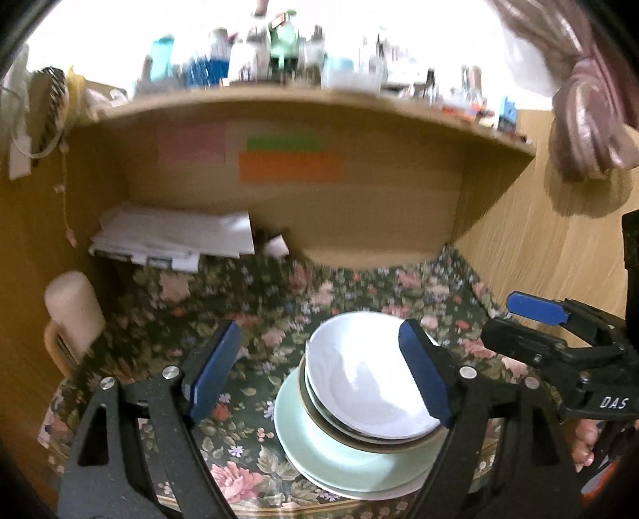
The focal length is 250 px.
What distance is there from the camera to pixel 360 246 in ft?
1.85

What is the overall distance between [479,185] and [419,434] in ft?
1.76

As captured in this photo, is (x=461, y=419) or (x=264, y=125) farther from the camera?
(x=264, y=125)

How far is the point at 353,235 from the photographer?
54.9 cm

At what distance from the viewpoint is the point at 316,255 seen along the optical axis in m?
0.55

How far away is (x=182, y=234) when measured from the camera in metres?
0.34

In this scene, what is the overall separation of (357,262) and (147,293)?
45.3 centimetres

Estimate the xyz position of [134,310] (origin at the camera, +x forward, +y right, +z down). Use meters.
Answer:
(0.325, -0.315, 0.090)

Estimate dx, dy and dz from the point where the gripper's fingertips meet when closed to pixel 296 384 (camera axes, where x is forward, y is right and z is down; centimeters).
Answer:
(11.0, -2.5, 10.3)

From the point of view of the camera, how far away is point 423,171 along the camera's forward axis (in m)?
0.51

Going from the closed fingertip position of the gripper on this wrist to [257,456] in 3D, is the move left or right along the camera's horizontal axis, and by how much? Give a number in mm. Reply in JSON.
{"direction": "left", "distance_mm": 60}

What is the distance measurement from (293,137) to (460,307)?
1.587 ft

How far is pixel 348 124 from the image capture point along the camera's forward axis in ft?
1.44

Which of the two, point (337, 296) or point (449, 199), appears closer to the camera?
point (337, 296)

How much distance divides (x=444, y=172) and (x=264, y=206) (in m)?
0.43

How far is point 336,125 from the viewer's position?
0.44 metres

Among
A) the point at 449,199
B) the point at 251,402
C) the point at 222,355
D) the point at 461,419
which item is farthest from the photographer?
the point at 449,199

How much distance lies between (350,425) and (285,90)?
1.027 ft

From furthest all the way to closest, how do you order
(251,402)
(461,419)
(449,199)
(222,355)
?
1. (449,199)
2. (251,402)
3. (222,355)
4. (461,419)

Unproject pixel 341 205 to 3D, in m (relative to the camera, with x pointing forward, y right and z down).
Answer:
(0.515, 0.048, -0.110)

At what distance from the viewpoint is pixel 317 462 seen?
161 mm

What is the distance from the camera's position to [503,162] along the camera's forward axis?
37.7 centimetres

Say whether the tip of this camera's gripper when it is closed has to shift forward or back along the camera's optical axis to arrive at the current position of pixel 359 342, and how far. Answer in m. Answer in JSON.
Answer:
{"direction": "forward", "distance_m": 0.124}

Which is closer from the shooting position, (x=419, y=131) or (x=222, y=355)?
(x=222, y=355)

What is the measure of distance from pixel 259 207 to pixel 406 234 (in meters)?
0.35

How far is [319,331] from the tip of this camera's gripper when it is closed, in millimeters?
96

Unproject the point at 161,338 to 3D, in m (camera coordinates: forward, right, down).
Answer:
(0.309, -0.245, 0.126)
